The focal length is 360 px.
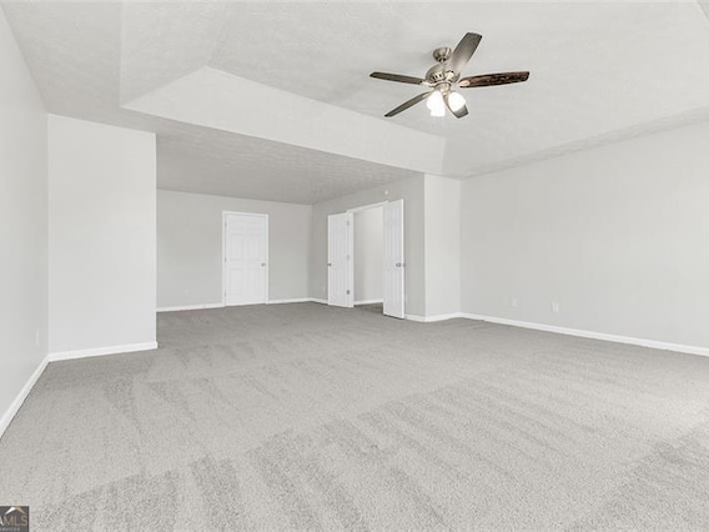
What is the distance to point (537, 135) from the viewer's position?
15.2ft

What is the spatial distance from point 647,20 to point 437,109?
1682 millimetres

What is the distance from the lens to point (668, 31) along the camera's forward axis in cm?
295

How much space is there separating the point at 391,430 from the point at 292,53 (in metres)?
3.15

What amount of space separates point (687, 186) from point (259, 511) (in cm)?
526

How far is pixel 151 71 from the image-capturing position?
9.84 feet

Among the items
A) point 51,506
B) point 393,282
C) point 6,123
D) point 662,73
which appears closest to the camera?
point 51,506

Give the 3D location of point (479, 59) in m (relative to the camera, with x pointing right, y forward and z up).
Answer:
(1.14, 3.26, 1.88)

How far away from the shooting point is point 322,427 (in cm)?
218

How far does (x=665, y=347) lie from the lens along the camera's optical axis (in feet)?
13.8

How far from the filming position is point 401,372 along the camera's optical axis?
332 cm

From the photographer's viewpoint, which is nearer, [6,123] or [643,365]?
[6,123]

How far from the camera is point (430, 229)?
19.8ft

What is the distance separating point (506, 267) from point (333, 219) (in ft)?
12.4

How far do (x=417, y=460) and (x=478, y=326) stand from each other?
13.5ft

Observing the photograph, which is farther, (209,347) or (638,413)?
(209,347)

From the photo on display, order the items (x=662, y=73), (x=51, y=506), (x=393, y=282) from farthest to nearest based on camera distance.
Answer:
(x=393, y=282) → (x=662, y=73) → (x=51, y=506)

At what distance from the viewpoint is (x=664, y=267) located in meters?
4.23

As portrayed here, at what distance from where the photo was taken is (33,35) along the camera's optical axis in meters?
2.39

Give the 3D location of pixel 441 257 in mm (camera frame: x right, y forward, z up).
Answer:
(1510, 6228, 142)

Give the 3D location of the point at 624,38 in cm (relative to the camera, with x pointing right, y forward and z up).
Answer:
(227, 301, 191)

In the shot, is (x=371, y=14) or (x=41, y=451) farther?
(x=371, y=14)

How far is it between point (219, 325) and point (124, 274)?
6.63 feet
